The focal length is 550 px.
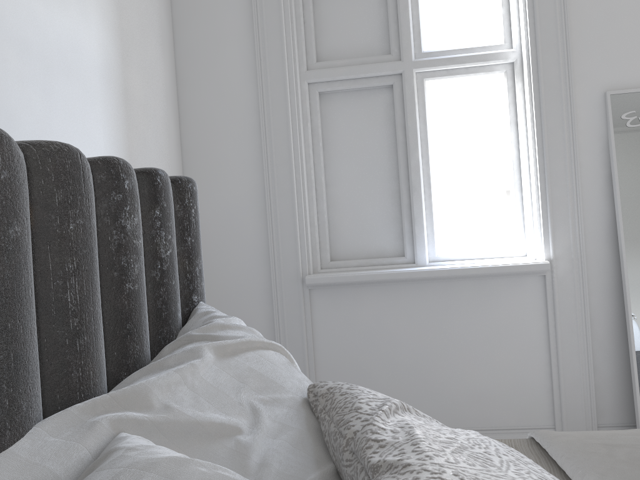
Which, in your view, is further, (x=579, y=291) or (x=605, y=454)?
(x=579, y=291)

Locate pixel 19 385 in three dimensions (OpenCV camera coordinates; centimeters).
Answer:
(-36, 17, 66)

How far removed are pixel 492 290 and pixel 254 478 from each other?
6.41 feet

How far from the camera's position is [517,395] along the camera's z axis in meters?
2.52

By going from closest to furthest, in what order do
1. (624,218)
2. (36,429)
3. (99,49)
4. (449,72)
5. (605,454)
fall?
(36,429)
(605,454)
(99,49)
(624,218)
(449,72)

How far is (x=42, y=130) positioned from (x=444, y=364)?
6.24 ft

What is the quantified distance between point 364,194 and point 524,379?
1137 mm

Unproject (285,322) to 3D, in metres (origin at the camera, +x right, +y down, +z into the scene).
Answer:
(-0.16, 0.40, 2.62)

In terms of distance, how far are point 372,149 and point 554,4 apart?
1.02 meters

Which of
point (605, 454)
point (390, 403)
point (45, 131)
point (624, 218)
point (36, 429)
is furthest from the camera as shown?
point (624, 218)

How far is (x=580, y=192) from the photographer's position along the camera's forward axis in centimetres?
246

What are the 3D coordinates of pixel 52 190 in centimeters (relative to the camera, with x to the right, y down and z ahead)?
(-37, -6, 76)

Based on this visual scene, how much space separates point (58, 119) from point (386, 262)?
1.57 metres

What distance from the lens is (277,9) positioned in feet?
8.56

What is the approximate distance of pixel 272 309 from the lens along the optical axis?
265 centimetres

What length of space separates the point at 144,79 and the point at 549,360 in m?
2.16

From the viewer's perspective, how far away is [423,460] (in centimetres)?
65

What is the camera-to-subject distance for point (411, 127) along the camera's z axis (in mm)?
2634

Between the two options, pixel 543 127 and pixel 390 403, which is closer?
pixel 390 403

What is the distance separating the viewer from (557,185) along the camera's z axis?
8.11 feet

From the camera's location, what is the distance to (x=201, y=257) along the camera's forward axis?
4.39ft

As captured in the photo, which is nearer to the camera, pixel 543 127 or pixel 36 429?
pixel 36 429

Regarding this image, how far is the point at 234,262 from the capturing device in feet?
8.76
